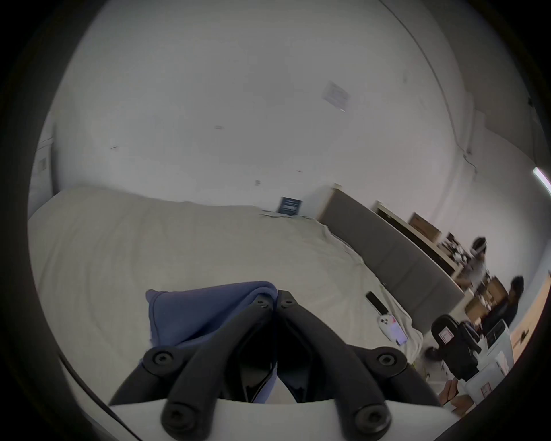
Please tell me the depth of pixel (178,123) as seen from the camera. Round it. Answer: approximately 27 in
Tell me the distance from the viewpoint to pixel (302,187). Round it. Answer: approximately 48 in
Range to pixel (145,273)? Round it. Answer: approximately 15 in
Length of the straight line joining pixel (297,251) and pixel (178,123)? Round it. Answer: approximately 38 in
Camera distance of pixel (277,147)? Round it. Answer: approximately 38 in
distance from camera to pixel (255,179)? Round it. Answer: approximately 41 in
